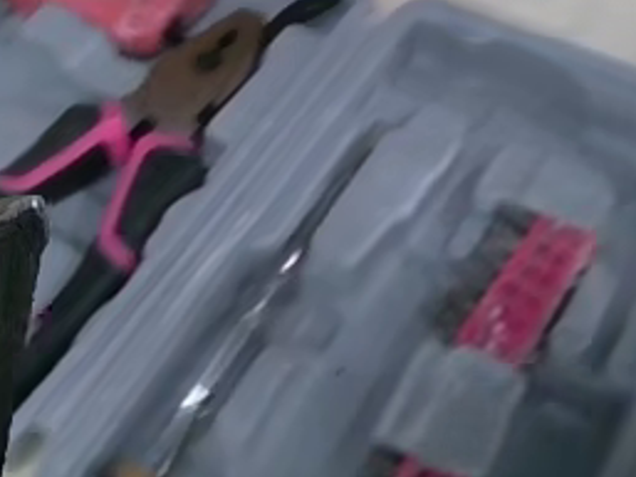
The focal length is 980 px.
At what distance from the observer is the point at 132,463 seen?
23.6cm

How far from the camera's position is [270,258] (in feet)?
0.881

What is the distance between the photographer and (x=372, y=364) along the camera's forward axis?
0.846ft

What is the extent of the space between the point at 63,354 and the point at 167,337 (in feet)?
0.096

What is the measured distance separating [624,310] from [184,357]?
0.117m

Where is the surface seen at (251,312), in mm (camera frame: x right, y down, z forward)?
(-18, 19, 262)

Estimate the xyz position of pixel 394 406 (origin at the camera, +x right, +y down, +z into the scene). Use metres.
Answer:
(0.019, 0.041, 0.243)

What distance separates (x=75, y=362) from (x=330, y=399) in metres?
0.065

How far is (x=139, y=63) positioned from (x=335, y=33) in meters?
0.065

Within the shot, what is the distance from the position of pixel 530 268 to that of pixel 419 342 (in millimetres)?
36

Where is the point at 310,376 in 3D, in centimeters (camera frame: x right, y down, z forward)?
(-0.2, 3.5, 25.5)

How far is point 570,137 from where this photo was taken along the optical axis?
30.1 centimetres

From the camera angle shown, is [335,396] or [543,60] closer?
[335,396]

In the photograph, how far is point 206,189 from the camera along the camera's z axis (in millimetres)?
279

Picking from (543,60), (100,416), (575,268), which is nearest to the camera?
(100,416)

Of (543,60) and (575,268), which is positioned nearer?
(575,268)

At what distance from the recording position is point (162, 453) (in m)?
0.240

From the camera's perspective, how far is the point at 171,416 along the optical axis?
9.65 inches

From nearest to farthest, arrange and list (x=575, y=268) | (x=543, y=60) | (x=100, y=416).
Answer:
(x=100, y=416), (x=575, y=268), (x=543, y=60)

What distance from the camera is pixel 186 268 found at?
0.853 ft

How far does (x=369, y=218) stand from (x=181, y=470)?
8.4cm

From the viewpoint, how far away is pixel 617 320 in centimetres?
26.1

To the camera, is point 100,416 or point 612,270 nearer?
point 100,416
